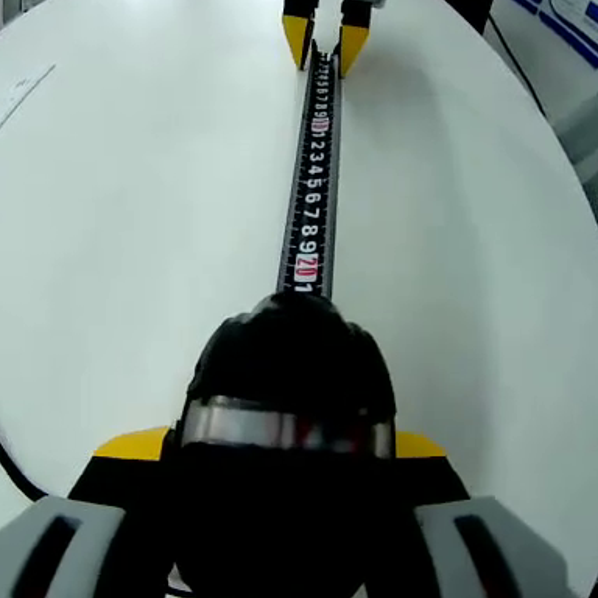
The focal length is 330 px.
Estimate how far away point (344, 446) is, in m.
0.06
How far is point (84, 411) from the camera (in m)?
0.12
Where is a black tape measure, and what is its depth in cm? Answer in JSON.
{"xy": [307, 248], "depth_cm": 15.4}
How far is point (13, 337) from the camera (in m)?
0.14
